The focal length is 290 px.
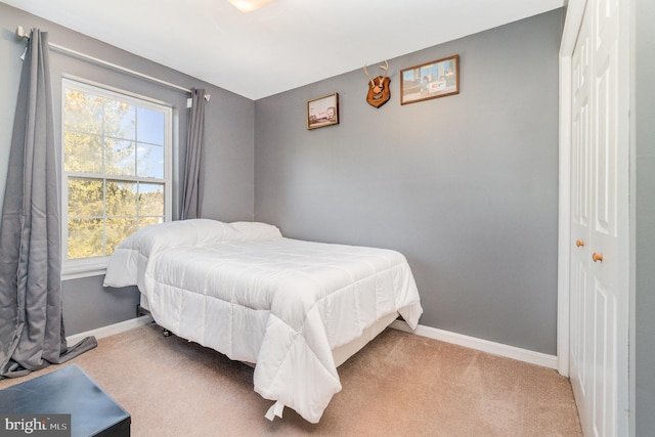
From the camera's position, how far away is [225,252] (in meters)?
2.34

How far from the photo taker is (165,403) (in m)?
1.65

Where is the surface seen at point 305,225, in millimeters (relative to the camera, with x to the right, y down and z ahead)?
(-249, 81, 3344)

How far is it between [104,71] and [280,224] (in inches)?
84.9

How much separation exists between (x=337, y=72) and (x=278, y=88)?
79 cm

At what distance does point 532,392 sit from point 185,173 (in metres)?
3.30

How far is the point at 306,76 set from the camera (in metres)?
3.12

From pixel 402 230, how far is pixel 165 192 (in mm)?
2395

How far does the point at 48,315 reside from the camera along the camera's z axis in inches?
82.4

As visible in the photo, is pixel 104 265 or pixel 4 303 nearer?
pixel 4 303

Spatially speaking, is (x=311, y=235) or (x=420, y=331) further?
(x=311, y=235)

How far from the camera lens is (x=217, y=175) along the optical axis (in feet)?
11.2

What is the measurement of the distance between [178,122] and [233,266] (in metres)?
1.98

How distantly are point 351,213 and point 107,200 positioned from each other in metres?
2.23

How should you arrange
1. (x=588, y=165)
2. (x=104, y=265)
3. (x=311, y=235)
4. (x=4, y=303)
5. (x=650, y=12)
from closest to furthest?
(x=650, y=12) < (x=588, y=165) < (x=4, y=303) < (x=104, y=265) < (x=311, y=235)

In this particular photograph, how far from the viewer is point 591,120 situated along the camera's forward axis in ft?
4.34

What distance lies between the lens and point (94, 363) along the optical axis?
2.06 meters

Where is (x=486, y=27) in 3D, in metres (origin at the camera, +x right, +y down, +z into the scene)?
(1.21, -1.45, 2.24)

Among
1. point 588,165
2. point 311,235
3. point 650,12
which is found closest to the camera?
point 650,12

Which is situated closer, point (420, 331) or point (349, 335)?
point (349, 335)

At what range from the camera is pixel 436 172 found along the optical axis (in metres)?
2.50

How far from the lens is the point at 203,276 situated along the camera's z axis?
6.19 feet

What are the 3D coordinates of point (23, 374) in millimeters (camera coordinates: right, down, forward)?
(-1971, 1007, 1909)
